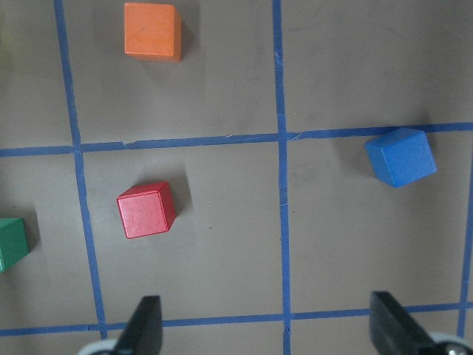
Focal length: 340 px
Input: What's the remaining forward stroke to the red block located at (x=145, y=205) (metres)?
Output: It's 0.216 metres.
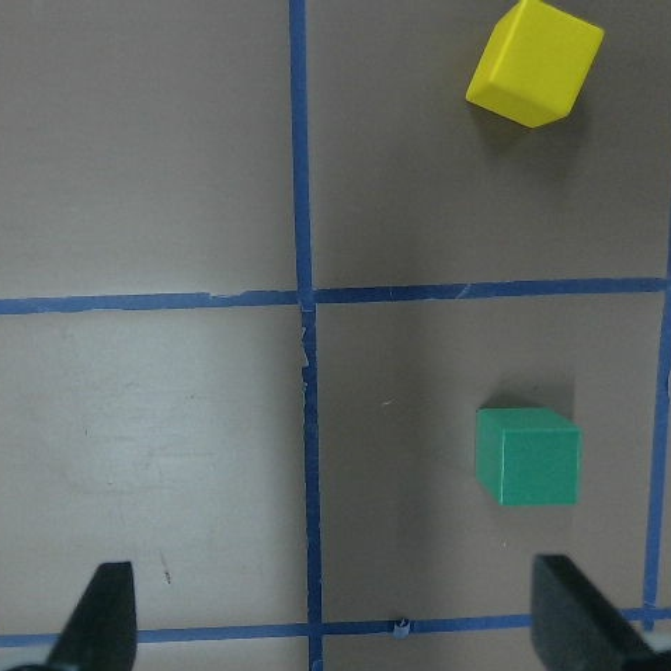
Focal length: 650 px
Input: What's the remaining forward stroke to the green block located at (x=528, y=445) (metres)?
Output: It's 0.233 metres.
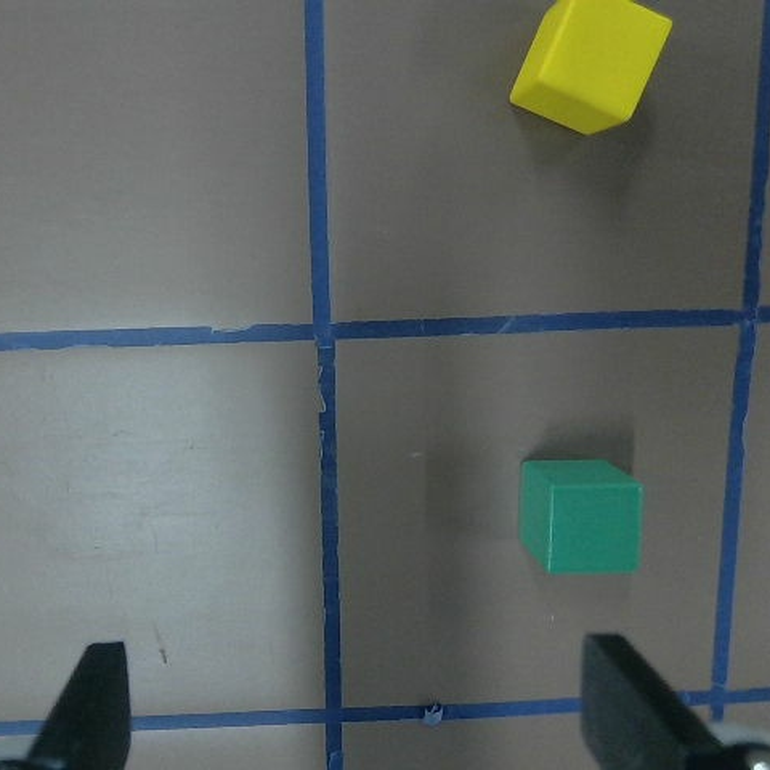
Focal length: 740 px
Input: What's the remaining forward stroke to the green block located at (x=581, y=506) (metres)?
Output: It's 0.228 metres.
